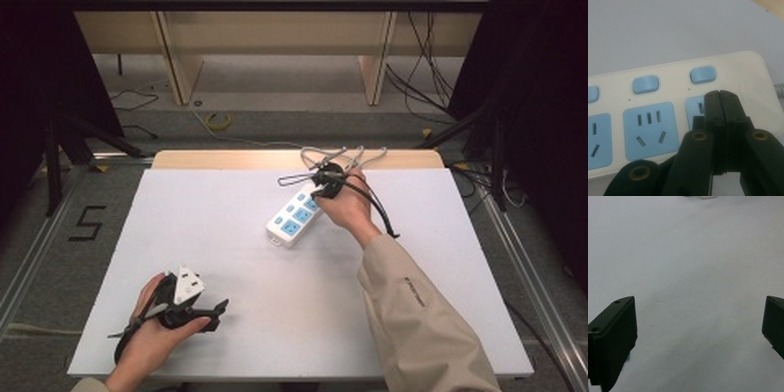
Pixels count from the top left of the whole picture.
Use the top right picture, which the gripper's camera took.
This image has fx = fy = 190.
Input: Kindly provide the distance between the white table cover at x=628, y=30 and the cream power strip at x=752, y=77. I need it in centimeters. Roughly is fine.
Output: Close to 13 cm.
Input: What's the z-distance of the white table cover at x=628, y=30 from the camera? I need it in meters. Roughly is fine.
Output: I'd say 0.19 m.
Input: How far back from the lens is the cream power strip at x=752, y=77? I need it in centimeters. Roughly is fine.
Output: Roughly 14 cm.
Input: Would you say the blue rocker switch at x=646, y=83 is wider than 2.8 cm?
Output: No.
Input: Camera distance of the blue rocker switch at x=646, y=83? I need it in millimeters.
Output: 132 mm, roughly.
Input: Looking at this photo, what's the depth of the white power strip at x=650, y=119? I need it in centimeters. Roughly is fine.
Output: Somewhere near 12 cm.
